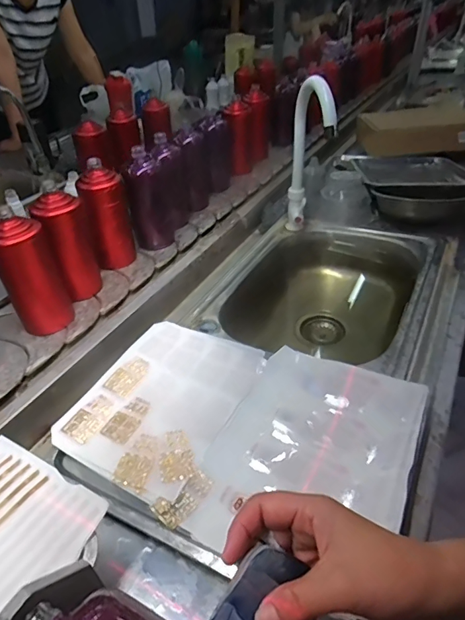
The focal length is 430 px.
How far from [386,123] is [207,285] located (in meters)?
1.024

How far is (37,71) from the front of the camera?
1613 millimetres

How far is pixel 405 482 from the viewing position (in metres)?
0.436

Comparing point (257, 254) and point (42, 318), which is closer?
point (42, 318)

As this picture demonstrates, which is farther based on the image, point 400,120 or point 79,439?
point 400,120

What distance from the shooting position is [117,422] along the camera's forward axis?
0.538 m

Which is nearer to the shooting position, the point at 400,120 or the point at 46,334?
the point at 46,334

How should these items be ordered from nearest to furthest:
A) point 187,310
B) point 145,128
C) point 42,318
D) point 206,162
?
point 42,318 → point 187,310 → point 206,162 → point 145,128

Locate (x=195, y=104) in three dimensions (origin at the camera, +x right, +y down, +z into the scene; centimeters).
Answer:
(-15.7, -86.7, 184.3)

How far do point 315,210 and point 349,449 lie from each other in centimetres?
66.4

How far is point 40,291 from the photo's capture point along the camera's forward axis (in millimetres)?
645

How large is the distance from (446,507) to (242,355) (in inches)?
30.03

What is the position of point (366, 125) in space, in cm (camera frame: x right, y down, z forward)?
(42.4, -58.7, 139.1)

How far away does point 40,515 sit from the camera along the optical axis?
1.281 ft

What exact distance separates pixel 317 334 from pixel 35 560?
58.0 centimetres

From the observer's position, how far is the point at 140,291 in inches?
29.29

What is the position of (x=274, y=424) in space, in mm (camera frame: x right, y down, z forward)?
(51, 140, 529)

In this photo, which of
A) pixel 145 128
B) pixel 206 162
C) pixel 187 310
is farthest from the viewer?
pixel 145 128

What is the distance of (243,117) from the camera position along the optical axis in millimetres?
1122

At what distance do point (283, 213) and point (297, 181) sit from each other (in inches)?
5.51

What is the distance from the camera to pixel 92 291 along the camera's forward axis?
0.748m

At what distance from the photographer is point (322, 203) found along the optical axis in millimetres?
999

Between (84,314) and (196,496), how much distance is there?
1.200 feet
